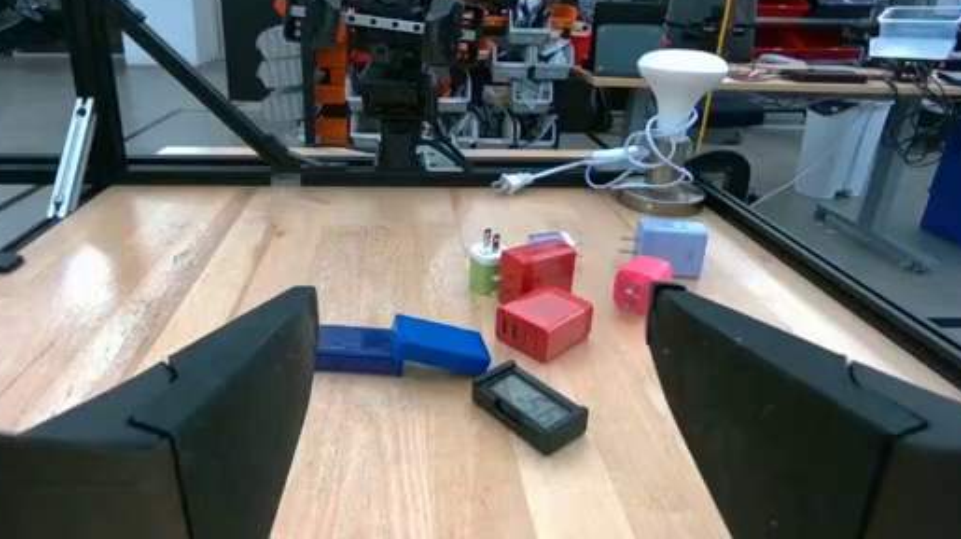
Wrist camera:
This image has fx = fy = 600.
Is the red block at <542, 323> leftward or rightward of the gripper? Right for the red block at <542, 323>.
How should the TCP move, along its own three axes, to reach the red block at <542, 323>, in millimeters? It's 70 mm right, 160 mm down and 258 mm forward in the gripper's frame.
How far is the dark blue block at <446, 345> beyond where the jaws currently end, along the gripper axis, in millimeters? It's 233 mm.
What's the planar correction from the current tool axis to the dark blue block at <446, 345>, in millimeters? Move 5 mm right and 161 mm down.
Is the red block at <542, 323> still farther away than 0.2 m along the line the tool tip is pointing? yes
